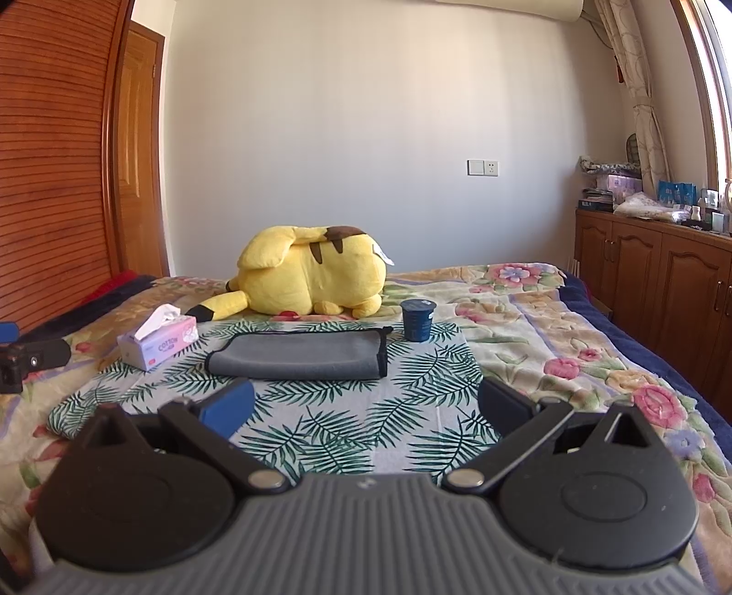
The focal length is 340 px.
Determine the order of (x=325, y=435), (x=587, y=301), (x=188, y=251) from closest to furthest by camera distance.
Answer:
(x=325, y=435), (x=587, y=301), (x=188, y=251)

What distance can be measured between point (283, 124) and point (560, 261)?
1.746m

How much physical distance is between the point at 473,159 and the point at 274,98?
45.14 inches

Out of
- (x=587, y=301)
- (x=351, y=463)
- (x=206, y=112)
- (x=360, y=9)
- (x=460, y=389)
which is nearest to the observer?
(x=351, y=463)

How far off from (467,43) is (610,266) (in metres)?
1.404

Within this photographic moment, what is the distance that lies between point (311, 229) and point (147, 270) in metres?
1.440

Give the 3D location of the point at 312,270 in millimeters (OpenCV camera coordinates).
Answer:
(-134, -70, 820)

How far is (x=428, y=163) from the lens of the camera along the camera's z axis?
165.6 centimetres

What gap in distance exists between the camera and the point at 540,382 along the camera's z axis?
0.484 m

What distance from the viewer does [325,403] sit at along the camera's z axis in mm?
439

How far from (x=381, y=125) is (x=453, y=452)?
5.486ft

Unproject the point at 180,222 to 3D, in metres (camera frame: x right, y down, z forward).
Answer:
(-1.172, -0.484, 1.857)

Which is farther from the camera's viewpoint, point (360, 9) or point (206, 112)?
point (206, 112)

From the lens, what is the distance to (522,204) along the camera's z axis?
167.1cm

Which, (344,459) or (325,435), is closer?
(344,459)

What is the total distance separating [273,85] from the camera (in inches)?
61.94

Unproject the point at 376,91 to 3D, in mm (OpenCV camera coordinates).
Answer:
(49, -1103, 1555)

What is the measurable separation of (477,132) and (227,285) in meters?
1.445

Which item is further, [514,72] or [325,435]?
[514,72]

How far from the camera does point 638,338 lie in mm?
1104

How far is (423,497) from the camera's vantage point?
2.03 inches

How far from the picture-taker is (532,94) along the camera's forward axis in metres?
1.468

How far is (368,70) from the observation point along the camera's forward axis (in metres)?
1.520
